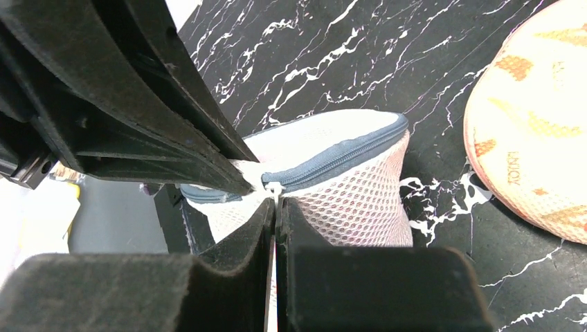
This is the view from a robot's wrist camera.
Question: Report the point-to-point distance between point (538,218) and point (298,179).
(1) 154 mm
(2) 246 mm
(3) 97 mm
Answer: 1

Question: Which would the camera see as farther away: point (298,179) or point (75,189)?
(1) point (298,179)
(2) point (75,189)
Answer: 2

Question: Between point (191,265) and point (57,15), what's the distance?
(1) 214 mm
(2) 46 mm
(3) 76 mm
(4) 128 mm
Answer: 3

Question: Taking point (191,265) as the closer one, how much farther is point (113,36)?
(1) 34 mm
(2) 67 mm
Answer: 2

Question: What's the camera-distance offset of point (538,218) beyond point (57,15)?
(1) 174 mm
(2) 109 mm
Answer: 2

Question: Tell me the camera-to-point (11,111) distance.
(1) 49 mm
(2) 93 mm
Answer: 2

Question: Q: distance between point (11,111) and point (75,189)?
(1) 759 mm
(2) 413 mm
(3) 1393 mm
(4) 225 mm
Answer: 1

